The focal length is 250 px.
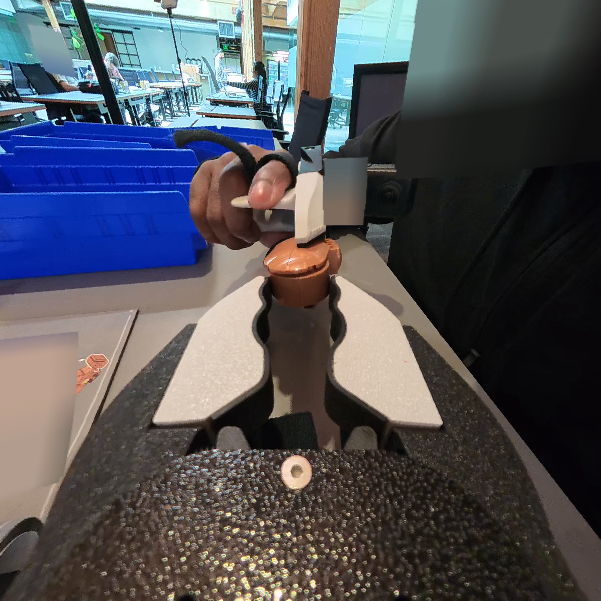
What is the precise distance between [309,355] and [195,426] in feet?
0.622

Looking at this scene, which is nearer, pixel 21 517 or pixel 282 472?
pixel 282 472

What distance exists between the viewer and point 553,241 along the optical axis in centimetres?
17.0

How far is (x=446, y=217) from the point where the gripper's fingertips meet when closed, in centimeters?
21.2

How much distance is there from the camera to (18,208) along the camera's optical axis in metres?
0.247

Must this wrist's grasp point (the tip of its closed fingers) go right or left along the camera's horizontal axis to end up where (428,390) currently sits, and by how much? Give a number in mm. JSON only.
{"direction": "right", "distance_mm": 36}

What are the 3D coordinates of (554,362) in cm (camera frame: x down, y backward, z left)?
(4.3, -17.4, -17.6)

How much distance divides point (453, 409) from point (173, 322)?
10.46 inches

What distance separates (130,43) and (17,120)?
177.08 inches

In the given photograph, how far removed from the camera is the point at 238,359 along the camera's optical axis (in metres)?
0.078

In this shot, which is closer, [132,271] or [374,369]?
[374,369]

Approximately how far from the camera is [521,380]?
19.6 cm

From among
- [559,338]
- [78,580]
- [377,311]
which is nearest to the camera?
[78,580]

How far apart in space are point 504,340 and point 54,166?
623 millimetres

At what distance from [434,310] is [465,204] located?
11.2cm

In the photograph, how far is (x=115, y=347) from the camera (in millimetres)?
235

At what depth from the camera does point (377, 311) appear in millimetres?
100

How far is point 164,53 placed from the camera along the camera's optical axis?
4933 mm

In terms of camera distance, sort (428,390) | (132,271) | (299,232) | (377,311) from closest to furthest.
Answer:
(428,390), (377,311), (299,232), (132,271)

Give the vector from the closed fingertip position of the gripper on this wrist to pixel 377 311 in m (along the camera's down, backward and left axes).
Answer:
(0.015, 0.043, -0.031)

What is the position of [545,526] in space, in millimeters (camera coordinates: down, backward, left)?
(41, -46, -45)

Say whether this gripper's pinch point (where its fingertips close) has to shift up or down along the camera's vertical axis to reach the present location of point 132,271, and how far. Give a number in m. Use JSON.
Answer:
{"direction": "up", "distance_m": 0.027}

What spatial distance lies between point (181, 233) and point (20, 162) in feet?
1.014

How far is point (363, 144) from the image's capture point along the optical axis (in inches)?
14.39

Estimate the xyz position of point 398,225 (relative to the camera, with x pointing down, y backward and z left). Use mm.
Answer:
(-104, -350, -135)

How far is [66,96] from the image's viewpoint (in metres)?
3.054

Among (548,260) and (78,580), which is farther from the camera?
(548,260)
